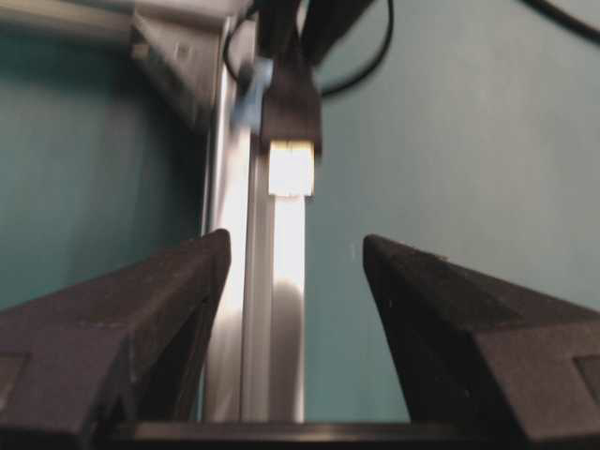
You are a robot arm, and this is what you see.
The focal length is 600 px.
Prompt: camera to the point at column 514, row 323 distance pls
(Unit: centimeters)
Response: 7.9 centimetres

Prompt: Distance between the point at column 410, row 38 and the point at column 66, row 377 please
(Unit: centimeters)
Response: 23.2 centimetres

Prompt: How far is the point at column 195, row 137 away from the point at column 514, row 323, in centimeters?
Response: 15.7 centimetres

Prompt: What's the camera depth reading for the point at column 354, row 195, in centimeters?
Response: 22.6 centimetres

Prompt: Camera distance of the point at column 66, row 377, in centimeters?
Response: 6.8 centimetres

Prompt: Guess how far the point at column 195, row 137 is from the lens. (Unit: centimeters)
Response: 21.5 centimetres

